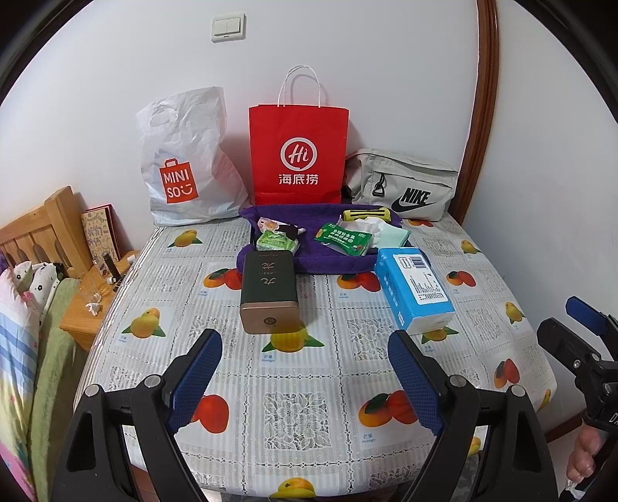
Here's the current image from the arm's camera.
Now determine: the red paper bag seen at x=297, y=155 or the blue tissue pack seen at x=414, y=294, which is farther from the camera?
The red paper bag

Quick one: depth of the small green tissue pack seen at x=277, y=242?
45.1 cm

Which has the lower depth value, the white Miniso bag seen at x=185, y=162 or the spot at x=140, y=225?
The white Miniso bag seen at x=185, y=162

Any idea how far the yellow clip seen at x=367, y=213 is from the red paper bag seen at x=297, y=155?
21.2 cm

